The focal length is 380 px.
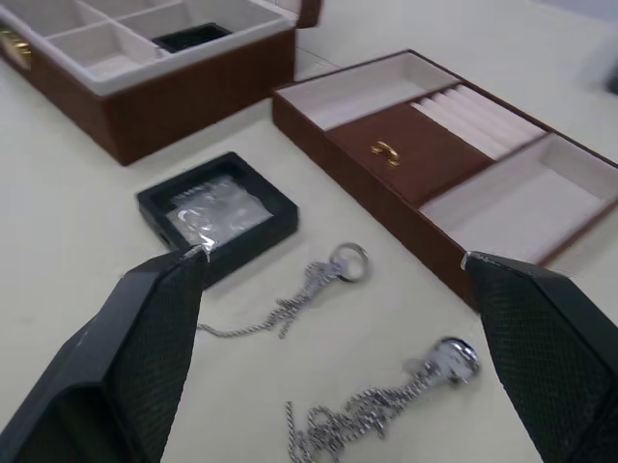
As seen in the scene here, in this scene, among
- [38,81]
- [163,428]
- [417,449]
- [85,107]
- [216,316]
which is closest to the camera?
[163,428]

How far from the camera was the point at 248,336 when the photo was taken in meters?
0.182

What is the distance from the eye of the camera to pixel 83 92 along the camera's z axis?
224 millimetres

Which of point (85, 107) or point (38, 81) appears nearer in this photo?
point (85, 107)

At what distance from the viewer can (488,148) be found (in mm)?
257

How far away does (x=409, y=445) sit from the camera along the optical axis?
0.155 metres

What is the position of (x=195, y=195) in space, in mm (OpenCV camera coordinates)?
(-68, -23, 230)

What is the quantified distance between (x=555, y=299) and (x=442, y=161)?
18.1cm

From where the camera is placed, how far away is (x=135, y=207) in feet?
0.755

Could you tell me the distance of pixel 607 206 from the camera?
22.3 cm

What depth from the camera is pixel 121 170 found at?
0.251m

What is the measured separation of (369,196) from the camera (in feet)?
0.765

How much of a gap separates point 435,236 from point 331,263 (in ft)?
0.191

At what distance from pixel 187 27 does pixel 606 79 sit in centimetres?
45.4

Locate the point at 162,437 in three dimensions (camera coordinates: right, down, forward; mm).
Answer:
(-28, 40, 73)

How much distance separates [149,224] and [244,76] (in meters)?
0.144

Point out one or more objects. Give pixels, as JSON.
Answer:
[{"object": "chains", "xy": [300, 300]}]

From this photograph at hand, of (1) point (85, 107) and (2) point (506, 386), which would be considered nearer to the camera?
(2) point (506, 386)
